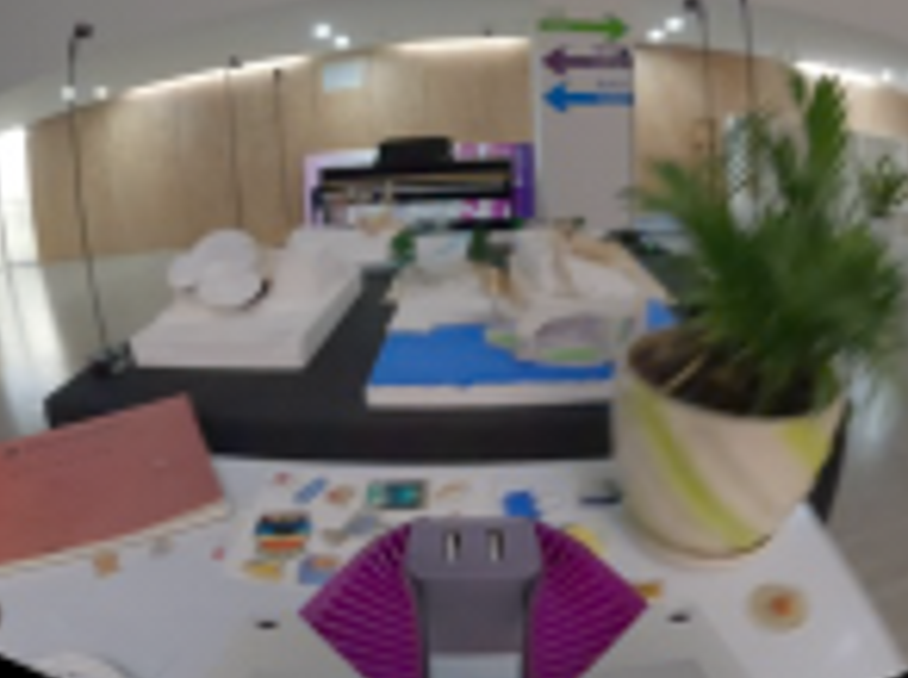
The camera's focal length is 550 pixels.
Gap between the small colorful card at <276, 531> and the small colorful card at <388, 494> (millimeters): 59 mm
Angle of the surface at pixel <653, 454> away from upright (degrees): 4°
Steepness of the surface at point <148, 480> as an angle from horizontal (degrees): 1°
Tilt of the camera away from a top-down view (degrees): 69°
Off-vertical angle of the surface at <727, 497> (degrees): 6°
